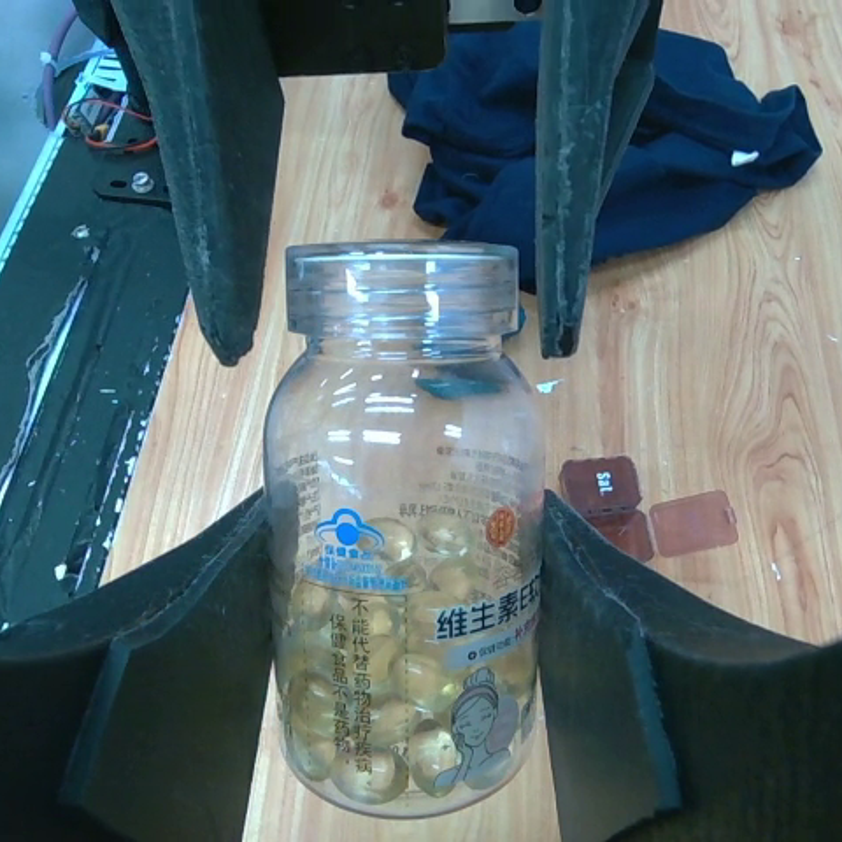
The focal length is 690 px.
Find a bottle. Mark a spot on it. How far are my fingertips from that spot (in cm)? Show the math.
Where the fingertips would meet: pixel (409, 507), depth: about 14.9 cm
Bottle: pixel (406, 442), depth: about 10.4 cm
Forward = object depth - fingertip depth = 10.4 - 14.9 = -4.5 cm
Right of the fingertips: about 0.1 cm
Down from the fingertips: about -1.6 cm
Distance = sqrt(forward^2 + right^2 + down^2) = sqrt((-4.5)^2 + 0.1^2 + (-1.6)^2) = 4.8 cm
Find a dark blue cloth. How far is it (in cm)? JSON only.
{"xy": [679, 188], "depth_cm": 43.2}
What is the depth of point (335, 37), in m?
0.148
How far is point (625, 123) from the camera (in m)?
0.142
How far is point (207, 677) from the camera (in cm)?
9.4
